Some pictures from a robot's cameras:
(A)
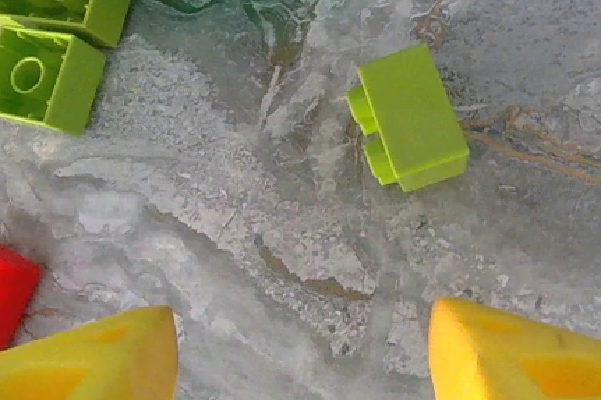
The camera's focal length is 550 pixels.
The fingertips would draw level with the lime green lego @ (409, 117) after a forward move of 5.6 cm.
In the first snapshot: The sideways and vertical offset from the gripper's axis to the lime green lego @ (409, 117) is 2.7 cm right and 1.4 cm up.
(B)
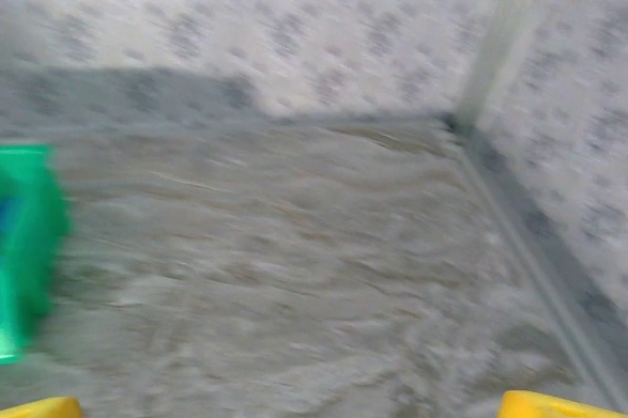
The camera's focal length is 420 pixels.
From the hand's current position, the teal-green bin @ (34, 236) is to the left.
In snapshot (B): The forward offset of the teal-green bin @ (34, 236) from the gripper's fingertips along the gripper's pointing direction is 24.2 cm.
